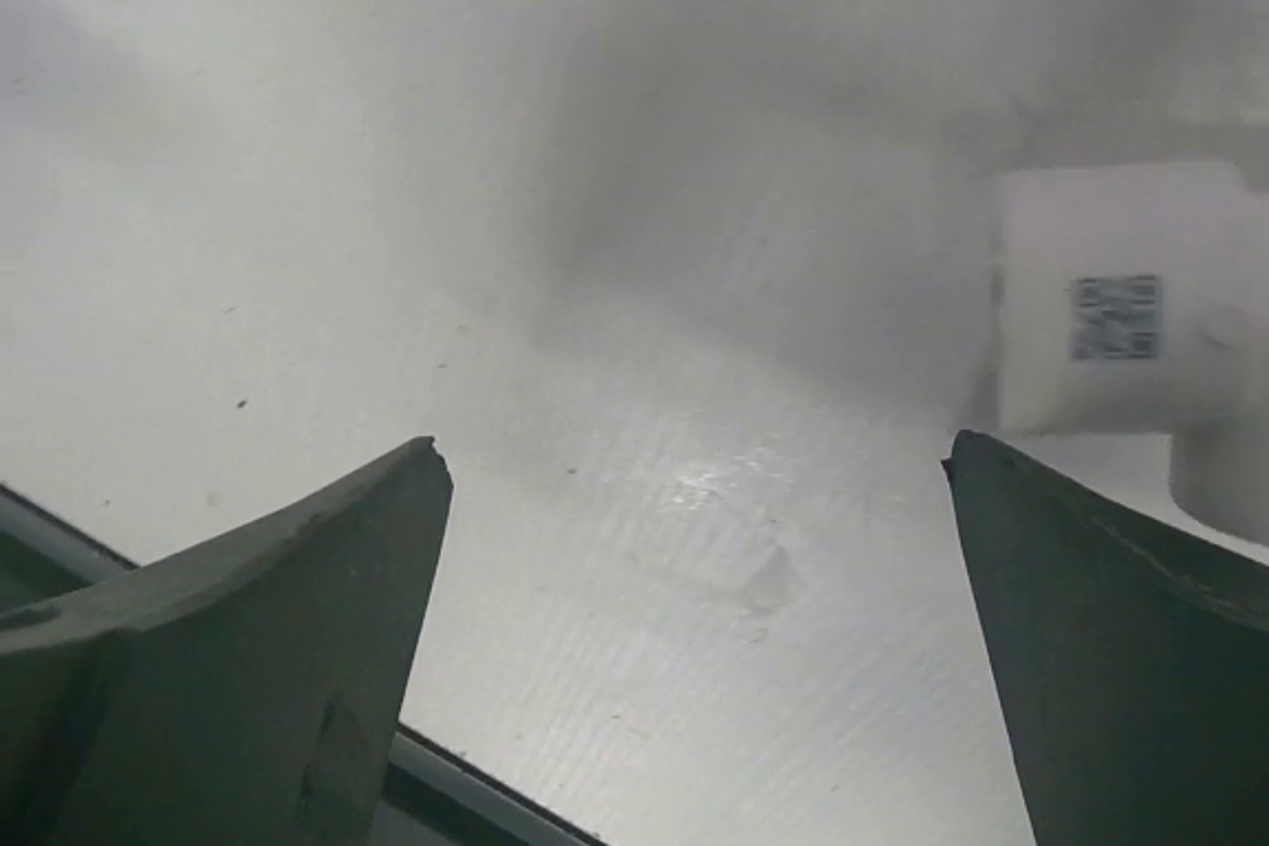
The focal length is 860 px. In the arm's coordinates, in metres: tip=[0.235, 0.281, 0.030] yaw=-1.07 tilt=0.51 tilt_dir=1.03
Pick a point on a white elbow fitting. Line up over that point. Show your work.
White elbow fitting: pixel (1212, 313)
Spot straight below the gripper: (726, 403)
Gap right in the picture ≈ 0.079 m
Gap up in the picture ≈ 0.027 m
Picture right, in the arm's axes = (cos(yaw), sin(yaw)) = (cos(-1.07), sin(-1.07)) = (0.480, -0.877)
Picture up, in the arm's axes = (-sin(yaw), cos(yaw)) = (0.877, 0.480)
Move = gap right * picture right + gap up * picture up = 0.079 * (0.480, -0.877) + 0.027 * (0.877, 0.480) = (0.062, -0.056) m
New position = tip + move = (0.235, 0.281) + (0.062, -0.056) = (0.297, 0.225) m
Distance to move = sqrt(0.062^2 + (-0.056)^2) = 0.084 m
Already lined up (within 0.02 m)? 0.084 >= 0.02, so no
